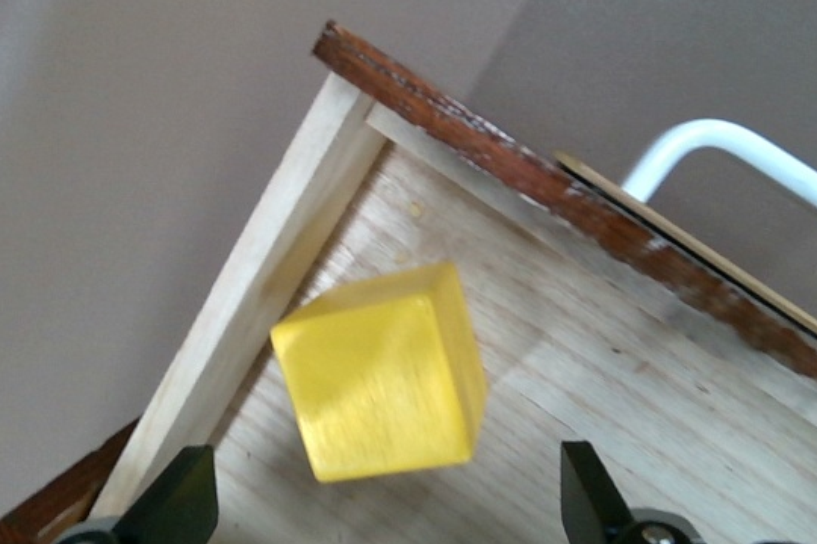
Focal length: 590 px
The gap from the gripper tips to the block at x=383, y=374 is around 2.4 cm.
